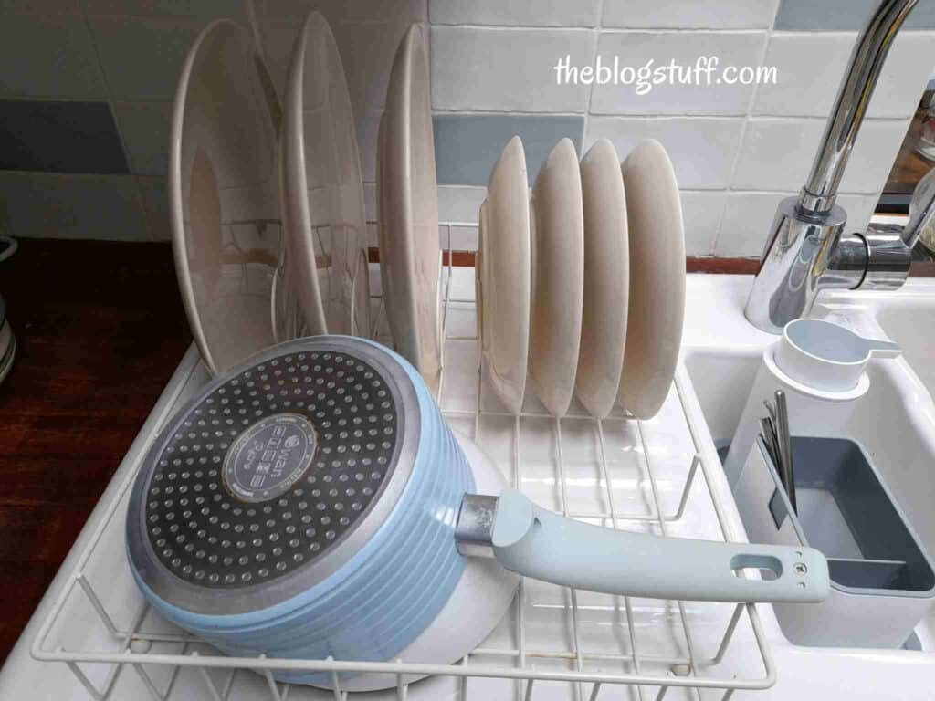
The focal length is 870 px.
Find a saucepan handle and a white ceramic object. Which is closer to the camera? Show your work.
Saucepan handle: pixel (647, 559), depth ≈ 46.7 cm
White ceramic object: pixel (411, 209), depth ≈ 53.3 cm
Compare the depths: 46.7 < 53.3
Closer to the camera: saucepan handle
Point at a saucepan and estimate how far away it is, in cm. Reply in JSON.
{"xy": [379, 520], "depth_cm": 44.4}
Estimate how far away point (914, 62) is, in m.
0.711
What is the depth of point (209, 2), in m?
0.691
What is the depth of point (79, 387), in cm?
70.8
